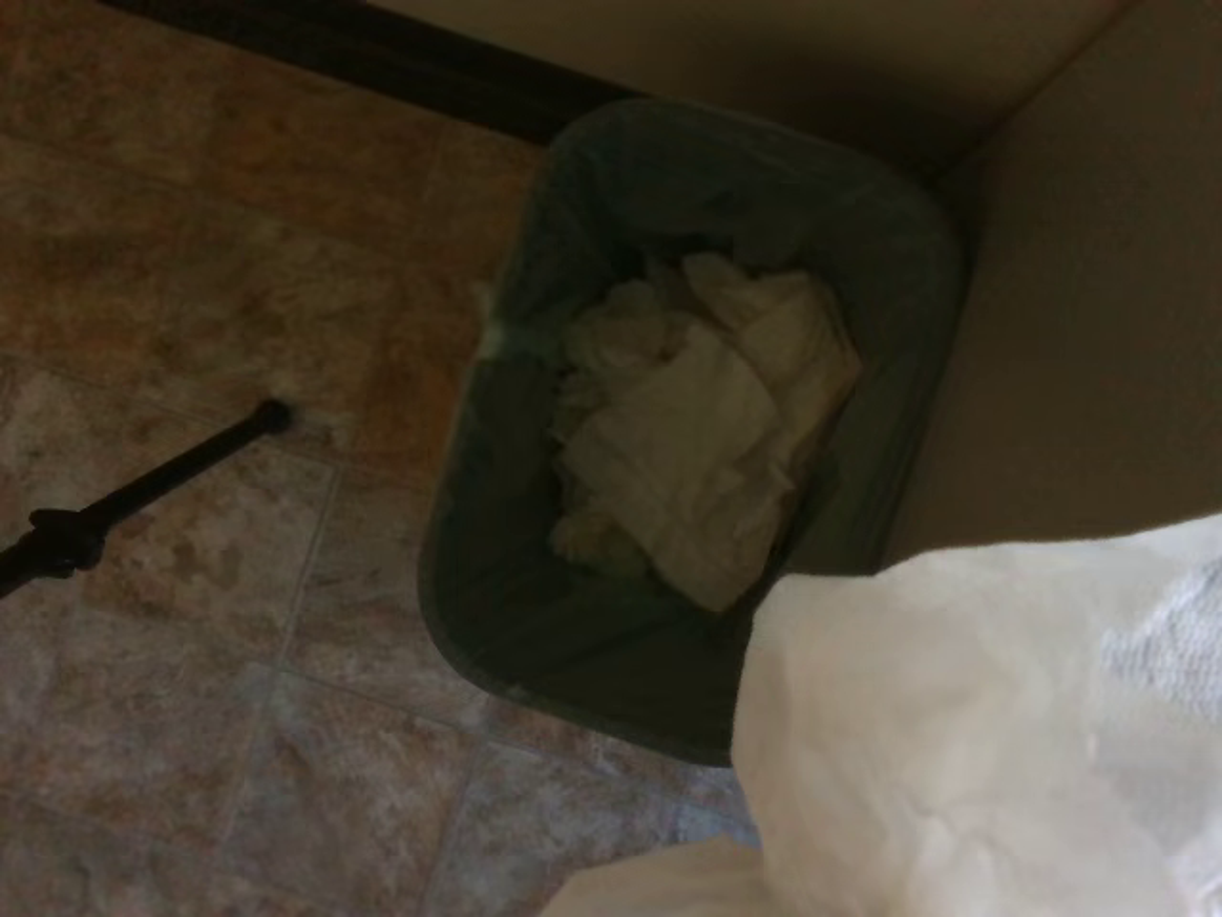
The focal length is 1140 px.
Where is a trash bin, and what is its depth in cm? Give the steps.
Position in the image: (663, 180)
Edge pixels: (588, 727), (786, 131)
Span in pixels = sqrt((786 - 588)^2 + (727 - 131)^2) = 628 px
Real span ≈ 37.2 cm
Depth = focal length * real span / span in pixels = 1140 * 37.2 / 628 = 67.5 cm
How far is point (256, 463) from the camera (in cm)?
108.6
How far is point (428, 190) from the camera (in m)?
1.073
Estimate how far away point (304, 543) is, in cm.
108.6
